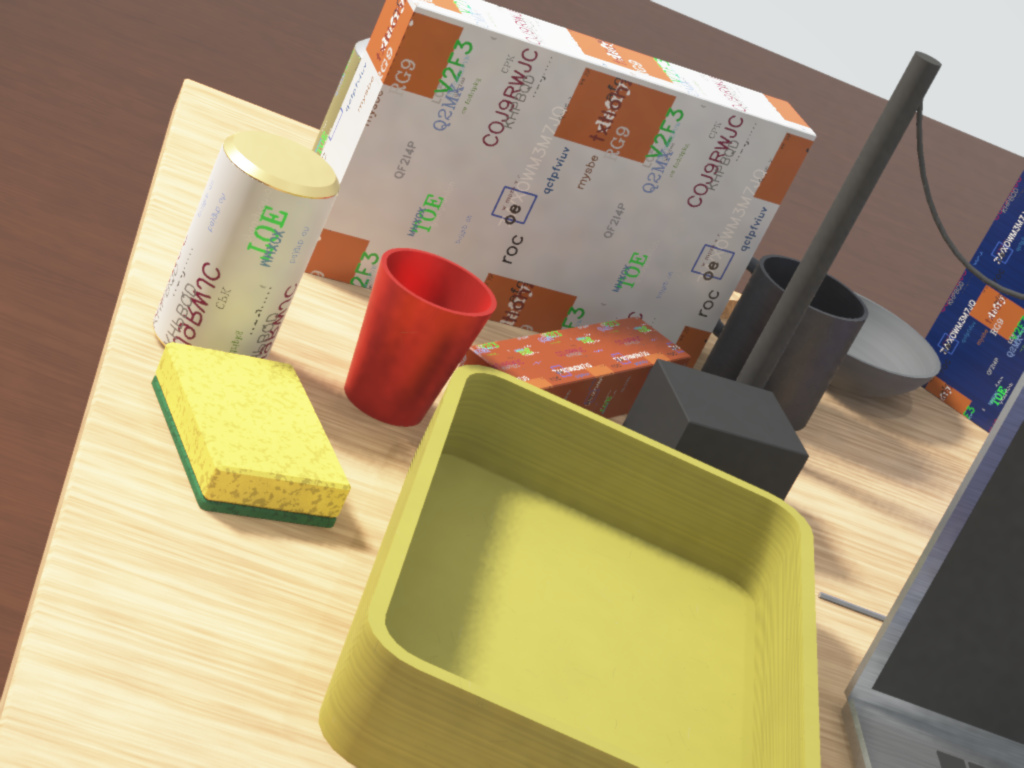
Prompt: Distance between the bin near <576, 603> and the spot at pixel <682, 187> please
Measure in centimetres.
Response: About 35.5 cm apart.

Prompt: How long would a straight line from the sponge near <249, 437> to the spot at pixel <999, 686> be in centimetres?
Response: Roughly 41.6 cm in a straight line.

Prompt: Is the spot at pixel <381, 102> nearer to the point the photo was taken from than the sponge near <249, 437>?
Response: No.

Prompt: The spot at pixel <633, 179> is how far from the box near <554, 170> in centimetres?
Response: 5.4 cm or so.

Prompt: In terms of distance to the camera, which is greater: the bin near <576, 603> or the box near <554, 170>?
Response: The box sits farther back.

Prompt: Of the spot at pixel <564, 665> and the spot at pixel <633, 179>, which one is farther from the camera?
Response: the spot at pixel <633, 179>

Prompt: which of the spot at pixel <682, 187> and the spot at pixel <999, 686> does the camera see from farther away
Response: The spot at pixel <682, 187> sits farther back.

